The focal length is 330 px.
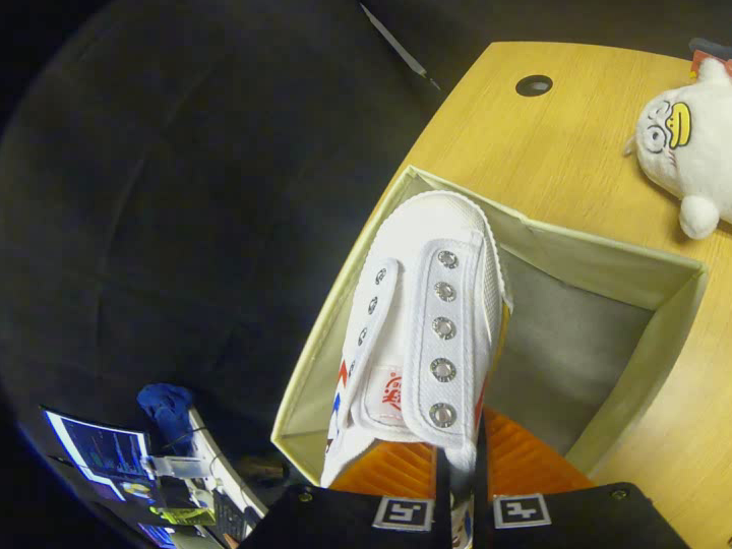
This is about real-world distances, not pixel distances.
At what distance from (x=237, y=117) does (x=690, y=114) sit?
0.781 m

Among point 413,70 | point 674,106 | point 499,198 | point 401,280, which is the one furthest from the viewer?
point 413,70

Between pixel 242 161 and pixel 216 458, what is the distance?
838mm

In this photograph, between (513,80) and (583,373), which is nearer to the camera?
(583,373)

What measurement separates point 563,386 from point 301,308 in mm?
811

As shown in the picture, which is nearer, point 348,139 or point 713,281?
point 713,281

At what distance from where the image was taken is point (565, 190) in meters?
0.300

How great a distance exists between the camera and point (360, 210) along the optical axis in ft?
3.058

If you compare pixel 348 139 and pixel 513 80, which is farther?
pixel 348 139

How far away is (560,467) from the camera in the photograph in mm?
73

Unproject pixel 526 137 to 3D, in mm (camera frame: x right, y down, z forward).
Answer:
(189, -203, 352)

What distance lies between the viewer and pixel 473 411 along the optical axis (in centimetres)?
9.8

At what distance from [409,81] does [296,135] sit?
1.193 feet

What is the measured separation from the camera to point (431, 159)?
1.490 ft

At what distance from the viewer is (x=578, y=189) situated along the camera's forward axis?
0.289 m

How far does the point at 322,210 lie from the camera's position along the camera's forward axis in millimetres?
874

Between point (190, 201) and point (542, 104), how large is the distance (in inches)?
28.02

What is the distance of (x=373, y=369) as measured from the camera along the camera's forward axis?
0.120 meters

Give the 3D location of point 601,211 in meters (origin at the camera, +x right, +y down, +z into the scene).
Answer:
(0.229, -0.075, 0.266)

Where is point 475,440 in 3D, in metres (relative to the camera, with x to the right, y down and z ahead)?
(0.033, 0.065, 0.095)

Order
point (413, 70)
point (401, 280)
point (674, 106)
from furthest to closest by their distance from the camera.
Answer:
point (413, 70), point (674, 106), point (401, 280)

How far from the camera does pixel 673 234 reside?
0.208m

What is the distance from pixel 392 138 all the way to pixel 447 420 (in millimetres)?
908
